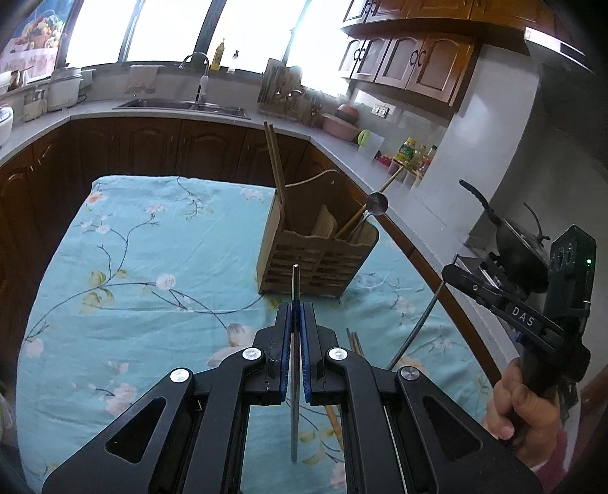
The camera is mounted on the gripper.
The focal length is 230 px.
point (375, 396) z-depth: 5 centimeters
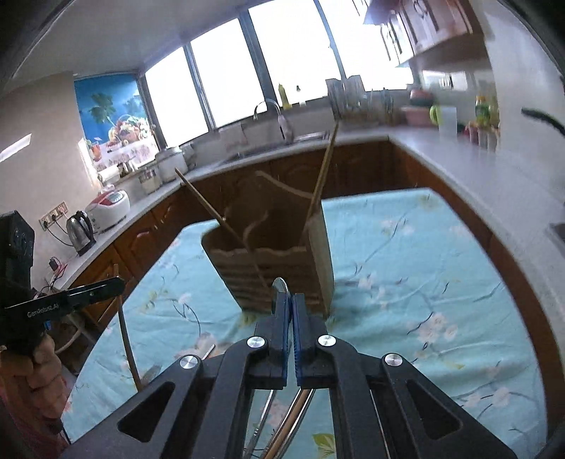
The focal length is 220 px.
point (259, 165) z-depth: 127 centimeters
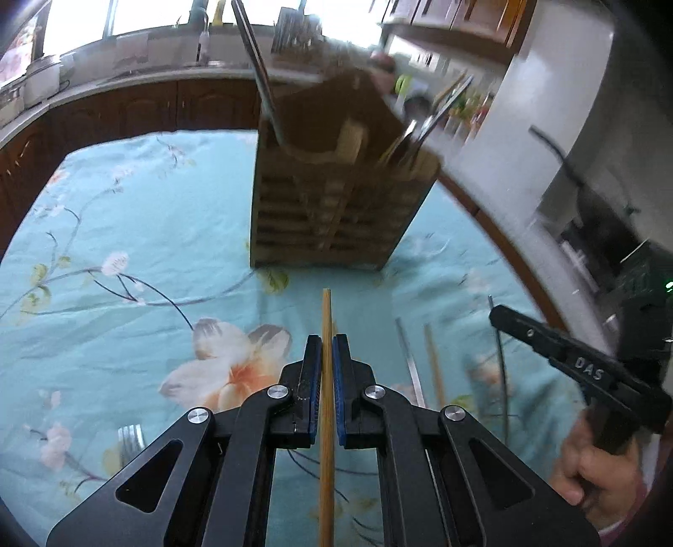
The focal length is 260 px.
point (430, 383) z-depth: 20 centimeters
